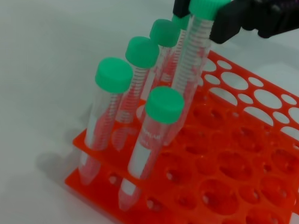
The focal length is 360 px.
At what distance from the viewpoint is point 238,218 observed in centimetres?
23.0

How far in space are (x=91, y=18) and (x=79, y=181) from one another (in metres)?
0.264

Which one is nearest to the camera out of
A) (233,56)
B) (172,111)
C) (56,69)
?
(172,111)

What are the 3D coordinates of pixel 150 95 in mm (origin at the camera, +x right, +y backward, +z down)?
(1, -198, -9)

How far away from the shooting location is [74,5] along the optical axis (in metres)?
0.484

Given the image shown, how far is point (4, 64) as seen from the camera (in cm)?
36.0

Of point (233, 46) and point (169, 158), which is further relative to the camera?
point (233, 46)

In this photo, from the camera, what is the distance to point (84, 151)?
0.240m

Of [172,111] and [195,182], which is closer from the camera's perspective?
[172,111]

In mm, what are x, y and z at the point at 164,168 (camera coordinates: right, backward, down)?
(11, -266, 42)

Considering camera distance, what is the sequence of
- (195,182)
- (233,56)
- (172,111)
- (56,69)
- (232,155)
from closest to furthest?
(172,111)
(195,182)
(232,155)
(56,69)
(233,56)

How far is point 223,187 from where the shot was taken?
0.838ft

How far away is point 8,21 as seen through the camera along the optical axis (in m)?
0.415

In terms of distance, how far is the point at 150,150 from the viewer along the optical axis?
0.217 meters

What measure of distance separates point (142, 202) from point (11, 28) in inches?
10.01

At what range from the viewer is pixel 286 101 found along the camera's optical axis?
0.388 metres

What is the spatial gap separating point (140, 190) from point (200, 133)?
73 millimetres

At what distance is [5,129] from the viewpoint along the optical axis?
30.1 cm

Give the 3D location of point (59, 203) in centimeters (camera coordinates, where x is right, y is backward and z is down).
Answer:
(-6.5, -26.4, 6.7)

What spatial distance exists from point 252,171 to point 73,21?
0.959 ft

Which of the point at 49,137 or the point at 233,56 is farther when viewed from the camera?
the point at 233,56

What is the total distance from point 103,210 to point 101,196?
1.0 centimetres

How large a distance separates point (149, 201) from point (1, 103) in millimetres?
155
